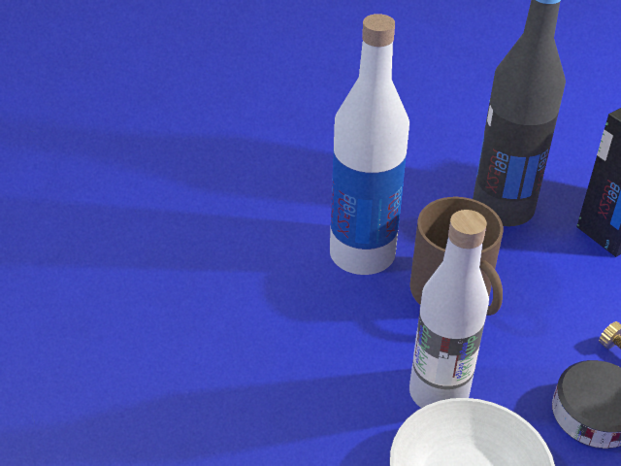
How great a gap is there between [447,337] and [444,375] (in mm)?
54

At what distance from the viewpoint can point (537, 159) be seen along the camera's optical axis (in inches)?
42.23

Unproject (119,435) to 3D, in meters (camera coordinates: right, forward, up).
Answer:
(-0.183, 0.921, -0.194)

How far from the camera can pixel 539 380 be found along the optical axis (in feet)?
3.199

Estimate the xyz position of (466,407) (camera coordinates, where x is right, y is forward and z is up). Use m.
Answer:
(0.148, 0.916, -0.166)

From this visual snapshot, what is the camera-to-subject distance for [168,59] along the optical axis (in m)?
1.381

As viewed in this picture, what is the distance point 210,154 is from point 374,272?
0.944ft

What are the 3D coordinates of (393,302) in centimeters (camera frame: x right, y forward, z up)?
(9.1, 104.9, -7.6)

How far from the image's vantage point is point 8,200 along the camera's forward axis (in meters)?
1.160

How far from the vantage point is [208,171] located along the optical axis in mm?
1204

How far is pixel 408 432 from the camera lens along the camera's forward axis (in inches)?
35.25

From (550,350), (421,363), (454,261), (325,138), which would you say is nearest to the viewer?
(454,261)

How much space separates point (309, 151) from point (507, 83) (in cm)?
30.8

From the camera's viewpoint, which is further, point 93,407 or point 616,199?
point 616,199

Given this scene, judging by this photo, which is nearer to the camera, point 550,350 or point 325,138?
point 550,350

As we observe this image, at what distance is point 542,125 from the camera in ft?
3.406

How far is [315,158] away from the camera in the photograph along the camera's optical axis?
4.017 ft

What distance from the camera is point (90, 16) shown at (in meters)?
1.463

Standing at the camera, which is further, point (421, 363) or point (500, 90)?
point (500, 90)

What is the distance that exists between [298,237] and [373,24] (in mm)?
310

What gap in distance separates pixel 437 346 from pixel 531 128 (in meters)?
0.296

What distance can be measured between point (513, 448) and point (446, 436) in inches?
2.47

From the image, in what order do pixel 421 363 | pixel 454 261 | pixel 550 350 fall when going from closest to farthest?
pixel 454 261 < pixel 421 363 < pixel 550 350
